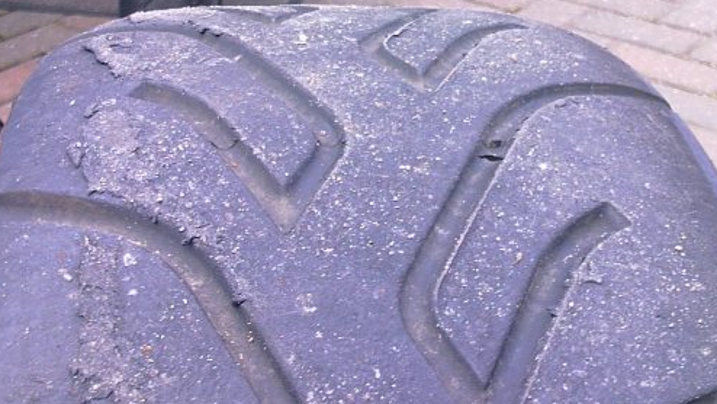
- Measure the straight-line distance from the gray paving stone at 637,31 to the paving brick at 674,69. Use a full sentence.
- The gray paving stone at 637,31 and the paving brick at 674,69 are 0.12 m apart.
- nearer the camera? point 312,146 or the gray paving stone at 637,31
Use a full sentence.
- Out of point 312,146 and the gray paving stone at 637,31, closest to the camera is point 312,146.
- From this vantage point, how far off is the paving brick at 674,69? Use a full sentence.
- The camera is separated from the paving brick at 674,69 by 2.18 m.
- What distance is point 47,121 from the camera at? Use a full sentence.
- Seen from the camera, point 47,121 lies at a depth of 1.28 m.
